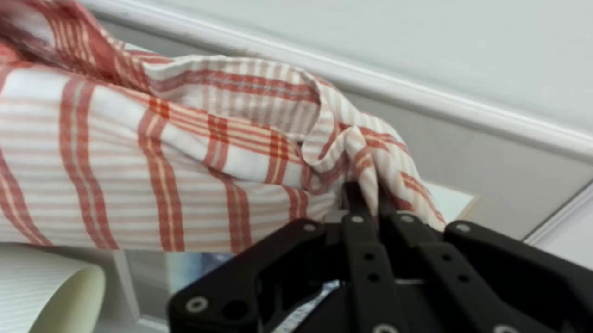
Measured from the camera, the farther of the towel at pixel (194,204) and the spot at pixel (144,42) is the spot at pixel (144,42).
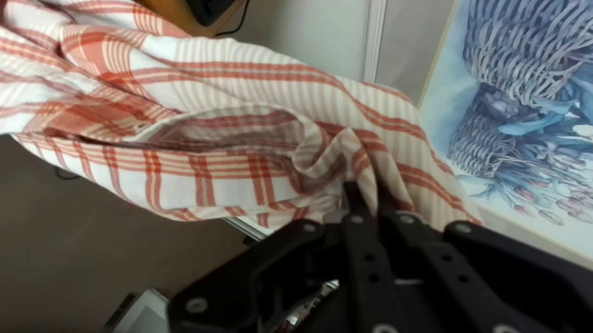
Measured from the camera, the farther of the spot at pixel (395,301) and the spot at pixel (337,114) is the spot at pixel (337,114).
